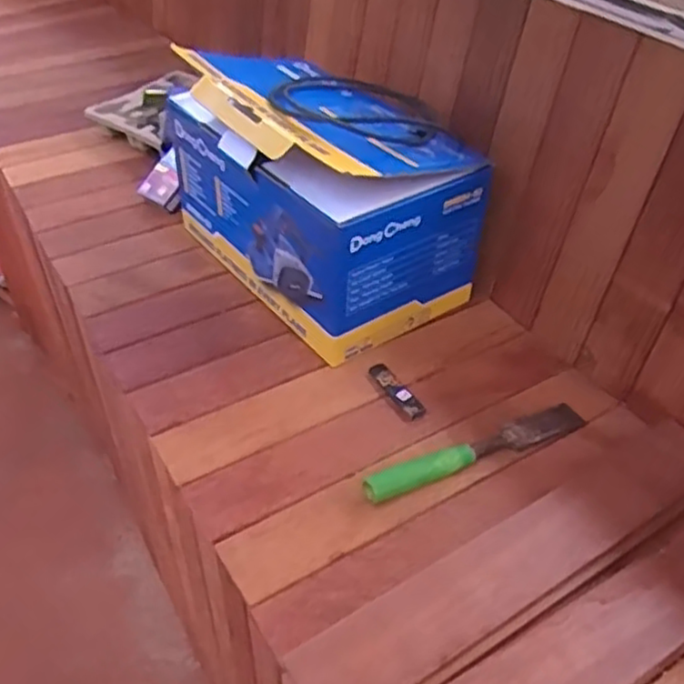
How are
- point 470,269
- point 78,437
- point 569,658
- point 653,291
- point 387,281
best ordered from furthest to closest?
point 78,437 > point 470,269 > point 387,281 > point 653,291 > point 569,658

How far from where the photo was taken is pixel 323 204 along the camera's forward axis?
656mm

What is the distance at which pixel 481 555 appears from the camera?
558 millimetres

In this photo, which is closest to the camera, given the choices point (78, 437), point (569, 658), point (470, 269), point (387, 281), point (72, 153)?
point (569, 658)

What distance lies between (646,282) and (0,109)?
42.97 inches

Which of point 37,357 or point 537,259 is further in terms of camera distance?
point 37,357

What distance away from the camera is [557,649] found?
1.661 feet

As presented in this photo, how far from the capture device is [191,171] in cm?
84.5

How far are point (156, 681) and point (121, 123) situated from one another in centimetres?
99.0

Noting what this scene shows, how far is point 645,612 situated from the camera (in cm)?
52.7

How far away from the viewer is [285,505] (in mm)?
622

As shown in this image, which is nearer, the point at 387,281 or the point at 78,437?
the point at 387,281

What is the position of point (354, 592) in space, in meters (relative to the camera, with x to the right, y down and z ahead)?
(0.010, 0.197, 0.561)

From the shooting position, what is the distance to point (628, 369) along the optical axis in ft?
2.313

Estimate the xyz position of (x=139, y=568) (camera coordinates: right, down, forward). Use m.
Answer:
(-0.414, 0.464, 1.461)

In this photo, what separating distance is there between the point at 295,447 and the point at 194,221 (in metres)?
0.374

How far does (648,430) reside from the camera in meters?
0.680

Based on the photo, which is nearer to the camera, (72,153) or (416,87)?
(416,87)

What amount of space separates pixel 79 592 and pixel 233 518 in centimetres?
99.5

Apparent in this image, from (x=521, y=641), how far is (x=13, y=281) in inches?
66.26

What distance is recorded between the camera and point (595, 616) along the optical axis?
526 millimetres

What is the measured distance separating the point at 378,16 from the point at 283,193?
0.345 meters

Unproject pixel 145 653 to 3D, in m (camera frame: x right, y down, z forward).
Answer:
(-0.374, 0.591, 1.356)
